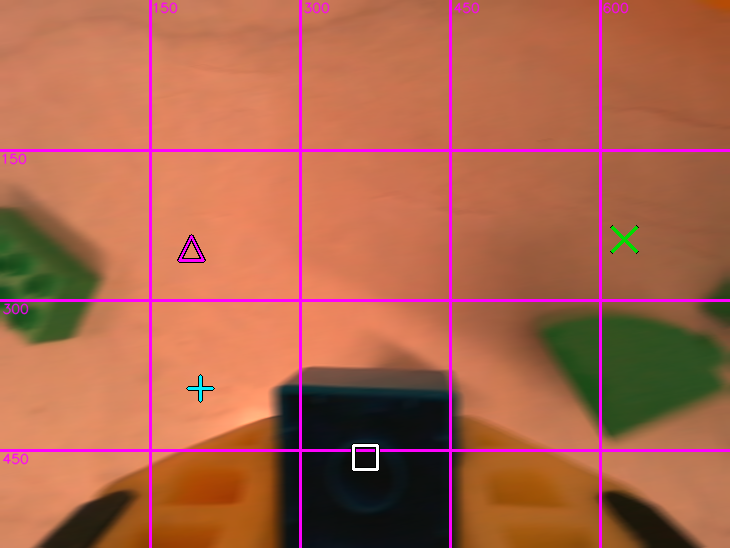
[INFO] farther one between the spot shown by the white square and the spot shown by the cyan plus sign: the spot shown by the cyan plus sign
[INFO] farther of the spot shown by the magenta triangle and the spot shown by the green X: the spot shown by the magenta triangle
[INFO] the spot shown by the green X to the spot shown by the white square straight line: 104 millimeters
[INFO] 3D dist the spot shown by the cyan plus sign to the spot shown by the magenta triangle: 56 millimeters
